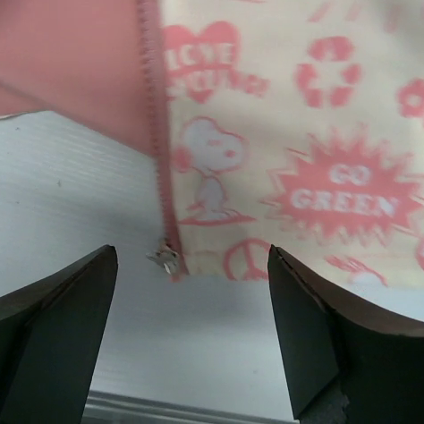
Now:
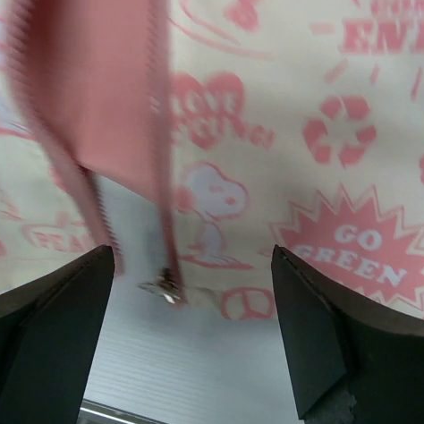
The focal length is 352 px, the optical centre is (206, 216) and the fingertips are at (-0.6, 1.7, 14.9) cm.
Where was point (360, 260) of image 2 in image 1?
[356, 198]
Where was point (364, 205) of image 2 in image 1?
[353, 143]
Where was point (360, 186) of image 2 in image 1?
[348, 125]
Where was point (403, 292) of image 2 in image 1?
[397, 220]
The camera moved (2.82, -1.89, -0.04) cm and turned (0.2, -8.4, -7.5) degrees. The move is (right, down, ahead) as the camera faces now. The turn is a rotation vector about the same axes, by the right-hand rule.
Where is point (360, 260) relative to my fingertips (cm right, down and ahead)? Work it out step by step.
In image 1: (356, 198)
Lens distortion: small
Without the rotation = (356, 198) rotated by (-0.2, 8.4, 7.5) degrees = (422, 223)
Disparity in x = 422 − 360 = 62 px
Pixels from centre = 422 − 206 = 216 px
Depth = (focal length × move right − pixels from centre × move ahead) / disparity = (352 × 2.82 − 216 × (-0.04)) / 62 = (992.64 − (-8.64)) / 62 = 1001.28 / 62 = 16.1 cm
Right of the camera = (x − centre x) × depth / focal length = (360 − 206) × 16.1 / 352 = 7.0 cm
Down from the camera = (y − centre y) × depth / focal length = (260 − 216) × 16.1 / 352 = 2.0 cm
From the fingertips = (right, down, depth) − fingertips = (7.0, 2.0, 16.1) − (-0.6, 1.7, 14.9) = (7.6, 0.3, 1.2) cm
Between the fingers? no
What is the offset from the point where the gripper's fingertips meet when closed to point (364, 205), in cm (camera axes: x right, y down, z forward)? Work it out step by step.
In image 1: (353, 143)
Lens distortion: small
Without the rotation = (353, 143) rotated by (-0.2, 8.4, 7.5) degrees = (427, 163)
Disparity in x = 427 − 364 = 63 px
Pixels from centre = 427 − 206 = 221 px
Depth = (focal length × move right − pixels from centre × move ahead) / disparity = (352 × 2.82 − 221 × (-0.04)) / 63 = (992.64 − (-8.84)) / 63 = 1001.48 / 63 = 15.9 cm
Right of the camera = (x − centre x) × depth / focal length = (364 − 206) × 15.9 / 352 = 7.1 cm
Down from the camera = (y − centre y) × depth / focal length = (205 − 216) × 15.9 / 352 = -0.5 cm
From the fingertips = (right, down, depth) − fingertips = (7.1, -0.5, 15.9) − (-0.6, 1.7, 14.9) = (7.7, -2.2, 1.0) cm
Between the fingers? no
